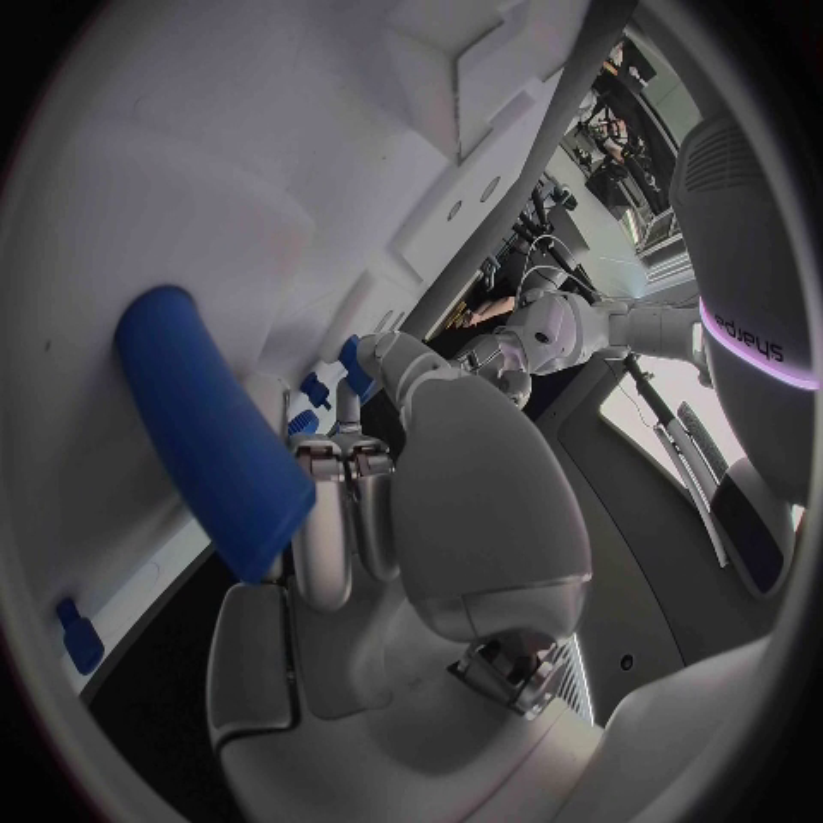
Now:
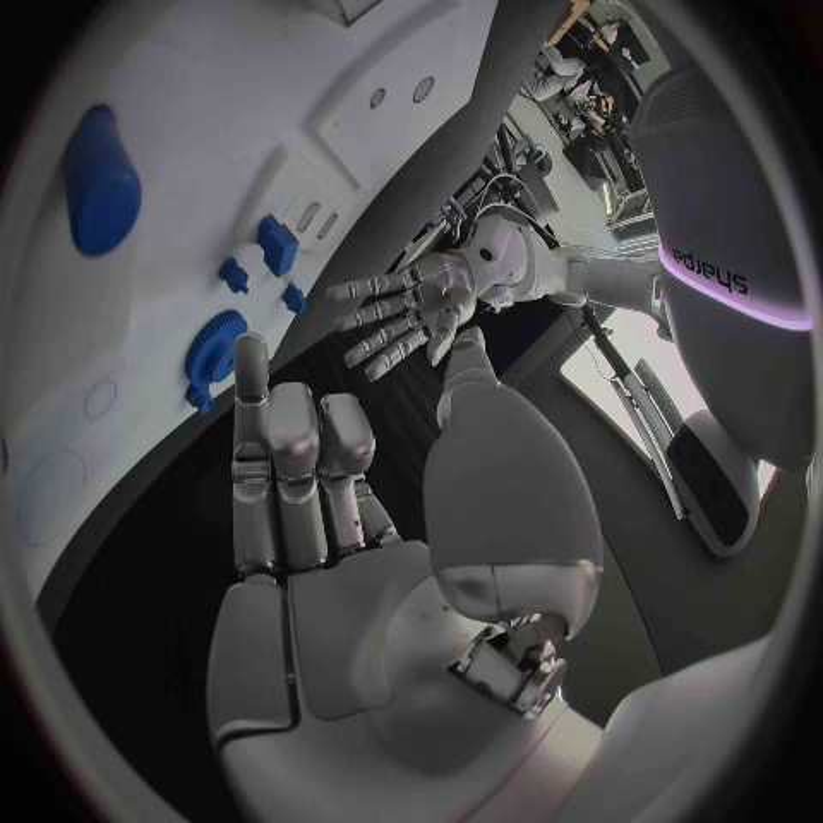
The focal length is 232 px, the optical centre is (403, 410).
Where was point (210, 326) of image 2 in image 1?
[289, 428]
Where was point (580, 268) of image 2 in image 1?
[621, 321]
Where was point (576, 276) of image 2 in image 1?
[618, 330]
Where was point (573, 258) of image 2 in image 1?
[614, 311]
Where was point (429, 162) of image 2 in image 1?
[477, 237]
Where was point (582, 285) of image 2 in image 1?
[623, 338]
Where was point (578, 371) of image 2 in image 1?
[619, 414]
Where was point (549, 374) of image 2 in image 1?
[588, 415]
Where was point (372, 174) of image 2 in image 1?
[436, 268]
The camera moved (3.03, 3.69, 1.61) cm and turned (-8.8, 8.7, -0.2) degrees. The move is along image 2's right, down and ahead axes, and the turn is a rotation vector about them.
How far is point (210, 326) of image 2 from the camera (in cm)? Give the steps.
Same point in image 1: (289, 428)
Lens distortion: too large to triangulate
Depth by eye ≈ 13.0 cm
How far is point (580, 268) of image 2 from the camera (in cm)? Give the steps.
Same point in image 1: (621, 321)
Lens distortion: too large to triangulate
Depth by eye ≈ 38.3 cm
